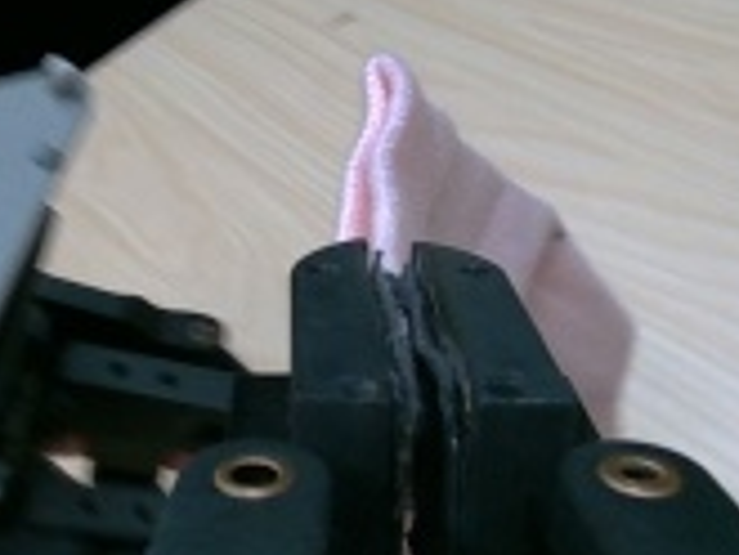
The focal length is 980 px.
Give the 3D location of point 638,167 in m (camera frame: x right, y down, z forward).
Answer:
(0.097, -0.040, 0.360)

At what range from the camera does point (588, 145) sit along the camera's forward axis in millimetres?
377

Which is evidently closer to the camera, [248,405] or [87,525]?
[87,525]

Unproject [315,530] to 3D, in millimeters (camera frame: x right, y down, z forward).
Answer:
(-4, 17, 66)

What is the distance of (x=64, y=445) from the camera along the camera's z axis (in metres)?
0.201

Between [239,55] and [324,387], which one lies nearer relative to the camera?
[324,387]

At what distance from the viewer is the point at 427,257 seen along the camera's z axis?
0.342ft

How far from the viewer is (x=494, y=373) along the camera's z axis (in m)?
0.079

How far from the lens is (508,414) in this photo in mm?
76

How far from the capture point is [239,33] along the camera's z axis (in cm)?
52.1

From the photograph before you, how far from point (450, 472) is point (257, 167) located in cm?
36.4

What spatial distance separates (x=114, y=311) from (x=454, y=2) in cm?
31.7

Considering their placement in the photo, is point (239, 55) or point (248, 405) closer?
point (248, 405)

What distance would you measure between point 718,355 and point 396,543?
0.774ft

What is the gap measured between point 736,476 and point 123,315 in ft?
0.562

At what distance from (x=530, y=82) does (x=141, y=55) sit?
0.237 metres

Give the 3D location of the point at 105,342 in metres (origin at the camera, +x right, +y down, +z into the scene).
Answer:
(-0.057, 0.014, 0.205)

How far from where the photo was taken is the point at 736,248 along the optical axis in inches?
12.73

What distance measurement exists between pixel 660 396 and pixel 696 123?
12.2 centimetres

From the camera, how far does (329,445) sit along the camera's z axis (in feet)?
0.259

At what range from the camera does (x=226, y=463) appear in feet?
0.236

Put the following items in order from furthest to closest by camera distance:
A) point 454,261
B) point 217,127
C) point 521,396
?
point 217,127 → point 454,261 → point 521,396

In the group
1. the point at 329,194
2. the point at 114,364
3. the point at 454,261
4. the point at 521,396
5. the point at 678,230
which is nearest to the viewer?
the point at 521,396
